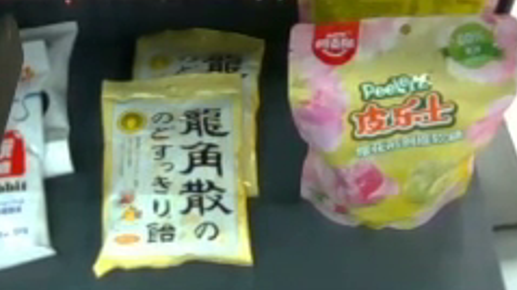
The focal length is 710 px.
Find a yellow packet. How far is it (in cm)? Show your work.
Location: (174, 117)
Edges: (162, 79), (173, 265)
Apparent size = √((173 − 162)² + (265 − 79)²) = 186 px
Physical size ≈ 17.7 cm
Distance = focal length × physical size / apparent size = 710 × 17.7 / 186 = 67.6 cm
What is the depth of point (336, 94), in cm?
53.5
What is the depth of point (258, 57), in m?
0.739
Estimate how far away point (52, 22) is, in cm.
77.4
